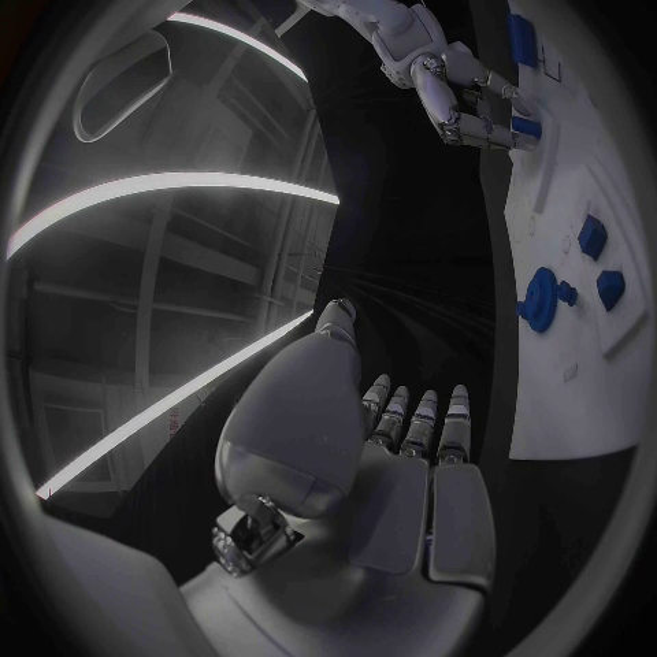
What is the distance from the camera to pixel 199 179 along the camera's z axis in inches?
42.13

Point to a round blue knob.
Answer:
[542, 297]
